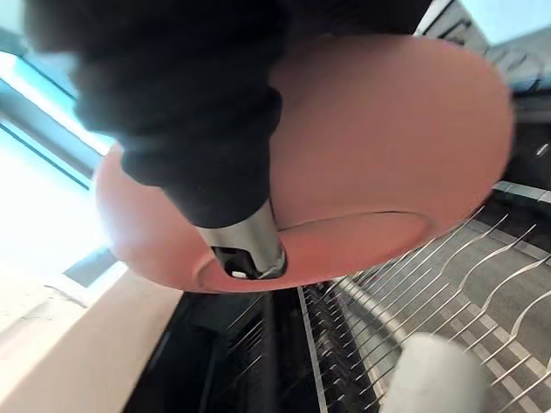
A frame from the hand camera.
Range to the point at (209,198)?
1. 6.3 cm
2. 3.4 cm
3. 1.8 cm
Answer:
1.
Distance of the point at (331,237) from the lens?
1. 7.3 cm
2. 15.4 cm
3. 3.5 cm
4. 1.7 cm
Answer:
2.
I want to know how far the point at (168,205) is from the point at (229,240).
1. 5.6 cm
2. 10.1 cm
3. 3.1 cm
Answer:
3.
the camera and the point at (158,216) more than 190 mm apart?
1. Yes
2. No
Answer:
2.
